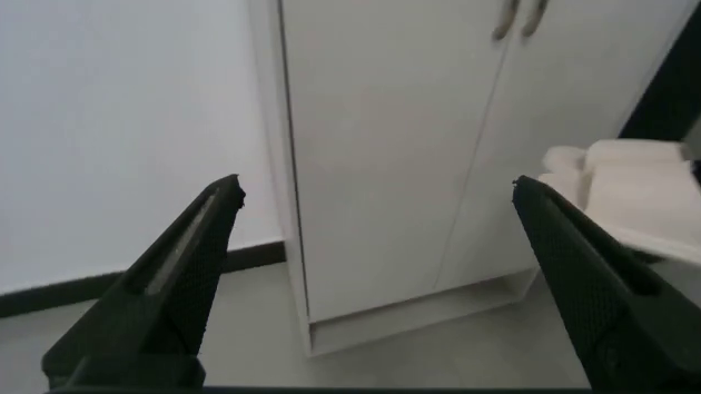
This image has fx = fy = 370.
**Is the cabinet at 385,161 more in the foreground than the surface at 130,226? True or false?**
true

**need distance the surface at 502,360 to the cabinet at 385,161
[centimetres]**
About 48.2 centimetres.

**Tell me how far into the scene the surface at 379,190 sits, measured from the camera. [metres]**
The camera is 0.403 metres from the surface at 379,190.

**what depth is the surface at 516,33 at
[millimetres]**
340 millimetres, roughly.

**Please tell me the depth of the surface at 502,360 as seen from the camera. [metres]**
0.645 metres, roughly.

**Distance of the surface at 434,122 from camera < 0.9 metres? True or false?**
true

